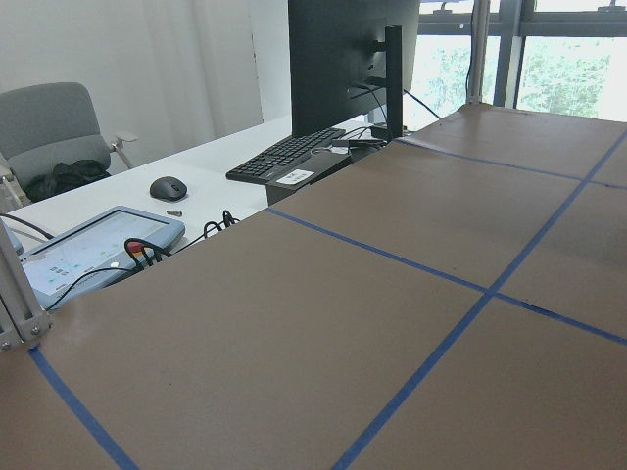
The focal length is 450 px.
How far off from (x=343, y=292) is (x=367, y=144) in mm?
711

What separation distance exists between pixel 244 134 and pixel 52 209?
638 millimetres

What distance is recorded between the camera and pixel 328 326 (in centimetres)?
51.0

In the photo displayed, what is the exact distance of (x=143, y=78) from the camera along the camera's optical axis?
2519 mm

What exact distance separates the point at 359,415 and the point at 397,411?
0.03 meters

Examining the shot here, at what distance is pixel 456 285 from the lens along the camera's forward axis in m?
0.56

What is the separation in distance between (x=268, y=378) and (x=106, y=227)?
0.64 m

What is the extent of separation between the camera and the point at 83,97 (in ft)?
6.74

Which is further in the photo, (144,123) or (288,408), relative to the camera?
(144,123)

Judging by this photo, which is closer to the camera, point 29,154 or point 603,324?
point 603,324

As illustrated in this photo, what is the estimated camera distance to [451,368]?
0.44 meters

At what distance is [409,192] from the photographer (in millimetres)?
797

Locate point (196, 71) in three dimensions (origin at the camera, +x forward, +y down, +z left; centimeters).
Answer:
(241.6, -87.8, 62.2)

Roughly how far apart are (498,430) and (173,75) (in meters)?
2.54

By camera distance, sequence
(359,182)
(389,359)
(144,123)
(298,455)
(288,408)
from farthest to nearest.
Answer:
(144,123) > (359,182) > (389,359) > (288,408) > (298,455)

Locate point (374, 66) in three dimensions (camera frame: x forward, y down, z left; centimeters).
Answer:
(110.3, -41.5, -14.8)

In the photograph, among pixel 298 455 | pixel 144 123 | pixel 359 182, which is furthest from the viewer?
pixel 144 123

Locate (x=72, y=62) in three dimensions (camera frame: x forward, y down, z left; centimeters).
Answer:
(223.1, -86.1, 118.9)

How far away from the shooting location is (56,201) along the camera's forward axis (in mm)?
1129

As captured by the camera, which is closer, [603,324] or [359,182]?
[603,324]

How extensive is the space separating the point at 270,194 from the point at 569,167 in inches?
22.83

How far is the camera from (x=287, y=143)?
134.3 cm

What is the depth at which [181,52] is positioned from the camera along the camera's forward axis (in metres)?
2.40
